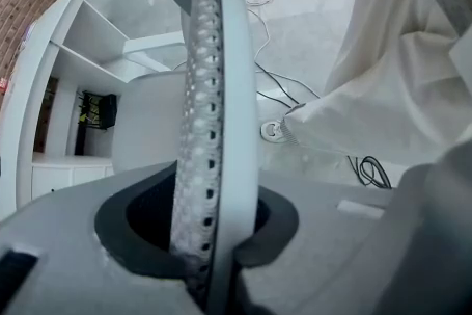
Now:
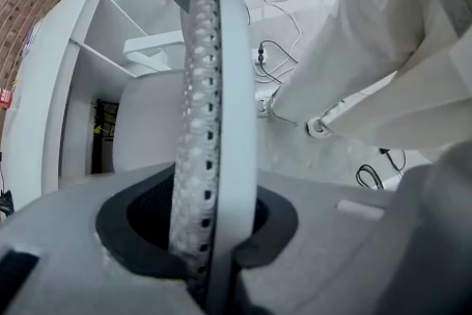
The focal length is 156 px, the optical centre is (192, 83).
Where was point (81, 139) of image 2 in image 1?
[64, 123]
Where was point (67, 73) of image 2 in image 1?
[48, 68]
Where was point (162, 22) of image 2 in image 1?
[146, 26]
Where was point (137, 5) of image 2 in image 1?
[127, 6]
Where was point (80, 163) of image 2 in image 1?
[62, 144]
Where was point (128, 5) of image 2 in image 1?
[118, 6]
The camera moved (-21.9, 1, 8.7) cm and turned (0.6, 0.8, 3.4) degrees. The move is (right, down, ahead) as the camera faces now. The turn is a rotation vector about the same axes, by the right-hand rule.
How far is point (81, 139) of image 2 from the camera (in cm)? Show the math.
Match in image 1: (64, 123)
Lens distortion: too large to triangulate
Depth by eye ≈ 77.4 cm
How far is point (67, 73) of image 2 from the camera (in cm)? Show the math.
Match in image 1: (48, 68)
Lens distortion: too large to triangulate
Depth by eye ≈ 42.6 cm
